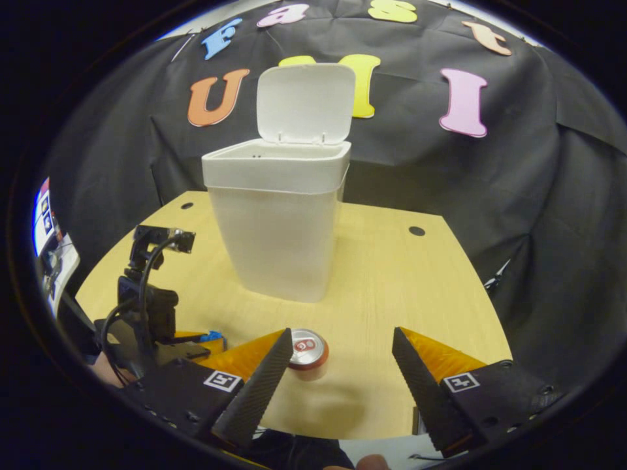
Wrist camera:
closer to camera: the can located at <307, 348> or the bin located at <281, 222>?
Answer:
can
Compute the depth of the round-edged table located at <396, 287> in camera coordinates. I need it in centimeters. Round it. Digits only.
Answer:
40
Tell me if the surface at <236, 309> is nearer to the camera than 82 cm. Reply YES or NO.
Answer:
YES
